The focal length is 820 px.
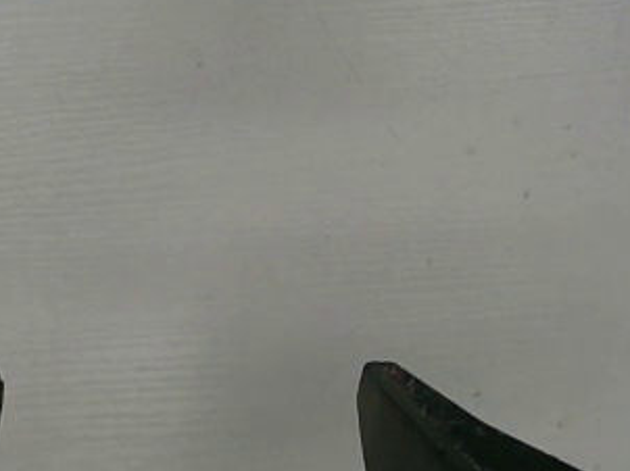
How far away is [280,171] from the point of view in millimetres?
267

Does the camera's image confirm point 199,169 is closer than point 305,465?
Yes

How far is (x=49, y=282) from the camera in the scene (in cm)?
25.8

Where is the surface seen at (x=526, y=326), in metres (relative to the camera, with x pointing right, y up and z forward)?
(0.074, -0.032, 0.297)

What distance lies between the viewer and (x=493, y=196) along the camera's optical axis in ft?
0.93

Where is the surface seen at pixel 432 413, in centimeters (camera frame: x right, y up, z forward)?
(1.6, -2.5, 11.5)

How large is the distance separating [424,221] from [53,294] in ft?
0.41

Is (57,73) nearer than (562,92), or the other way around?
(57,73)

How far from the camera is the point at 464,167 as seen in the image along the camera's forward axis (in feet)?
0.92

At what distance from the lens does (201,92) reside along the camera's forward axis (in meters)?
0.26

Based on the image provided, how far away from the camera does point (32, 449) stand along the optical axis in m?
0.27

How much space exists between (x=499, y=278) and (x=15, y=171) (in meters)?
0.17

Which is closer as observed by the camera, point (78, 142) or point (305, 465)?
point (78, 142)

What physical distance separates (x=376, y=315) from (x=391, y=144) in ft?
0.19

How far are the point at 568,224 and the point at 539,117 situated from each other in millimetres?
39

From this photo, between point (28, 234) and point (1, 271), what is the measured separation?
0.01 m

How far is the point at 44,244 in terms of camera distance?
0.26 metres

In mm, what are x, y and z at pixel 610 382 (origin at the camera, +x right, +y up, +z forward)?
(107, -54, 309)

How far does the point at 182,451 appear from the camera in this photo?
280 millimetres

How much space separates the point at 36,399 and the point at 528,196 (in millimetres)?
180

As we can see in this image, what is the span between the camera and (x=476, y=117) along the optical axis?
27.7 centimetres
